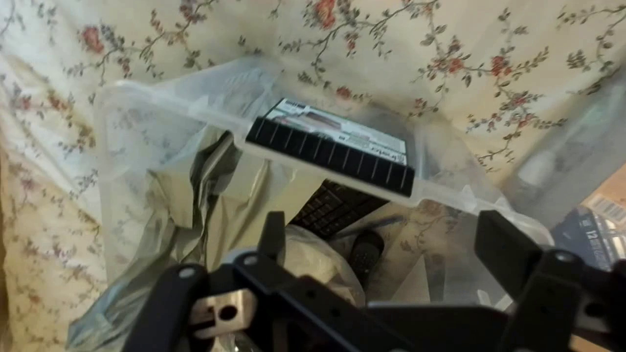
Relative to the camera, point <293, 193> sits at a depth of 0.43 m.
The z-distance from the camera to the keyboard near <337, 205> is 0.61 m.
The picture puts point <407, 33> at a depth of 0.44 m.
